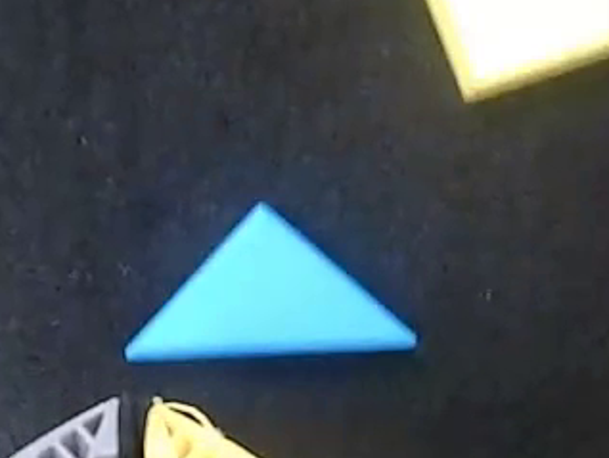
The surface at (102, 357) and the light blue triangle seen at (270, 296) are 3.3 cm apart.
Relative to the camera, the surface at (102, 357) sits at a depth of 15.1 cm.
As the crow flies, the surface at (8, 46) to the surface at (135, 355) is 6.4 cm.
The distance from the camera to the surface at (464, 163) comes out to 16.0 cm.
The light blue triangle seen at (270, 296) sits 14.5 cm from the camera.
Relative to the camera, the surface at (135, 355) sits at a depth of 14.4 cm.
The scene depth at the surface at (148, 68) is 16.1 cm.
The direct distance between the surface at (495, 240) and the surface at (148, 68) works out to 6.9 cm.
